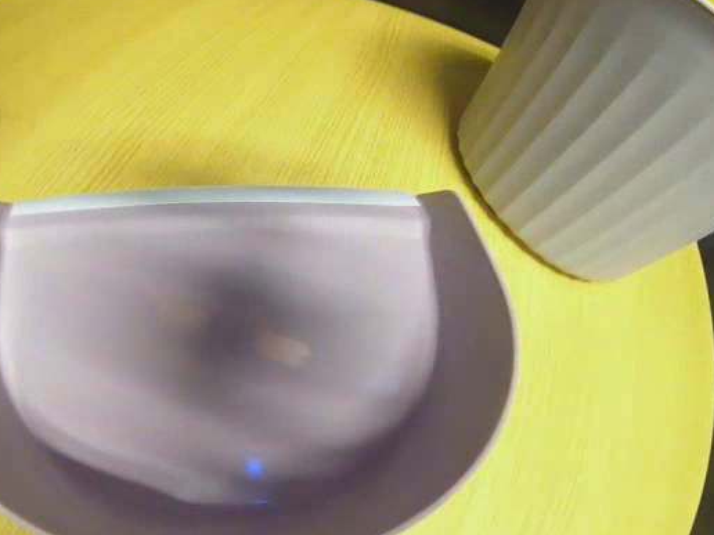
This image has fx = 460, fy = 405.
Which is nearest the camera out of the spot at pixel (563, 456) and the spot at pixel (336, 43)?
The spot at pixel (563, 456).
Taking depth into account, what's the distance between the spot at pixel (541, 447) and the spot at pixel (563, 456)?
Approximately 2.2 centimeters.
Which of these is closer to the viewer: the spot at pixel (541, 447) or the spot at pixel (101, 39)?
The spot at pixel (541, 447).
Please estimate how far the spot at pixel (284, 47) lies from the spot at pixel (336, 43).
Approximately 5.4 centimeters.
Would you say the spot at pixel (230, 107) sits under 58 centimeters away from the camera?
Yes.
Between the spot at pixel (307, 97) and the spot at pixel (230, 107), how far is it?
Approximately 6.0 centimeters.
